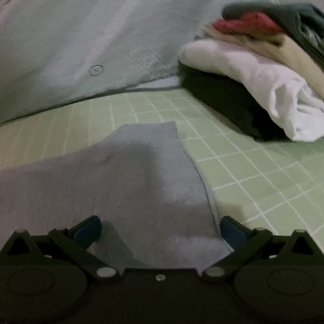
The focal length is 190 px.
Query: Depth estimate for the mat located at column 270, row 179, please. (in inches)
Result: The mat located at column 270, row 179 sits about 7.0 in away.
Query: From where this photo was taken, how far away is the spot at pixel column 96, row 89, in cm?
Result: The depth is 34.6 cm.
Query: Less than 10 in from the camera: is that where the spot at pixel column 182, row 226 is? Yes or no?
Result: yes
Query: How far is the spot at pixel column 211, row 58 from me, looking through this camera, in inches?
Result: 10.0 in from the camera.
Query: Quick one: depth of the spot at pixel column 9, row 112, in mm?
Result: Estimated at 300 mm.
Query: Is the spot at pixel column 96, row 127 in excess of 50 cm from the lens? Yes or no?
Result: no
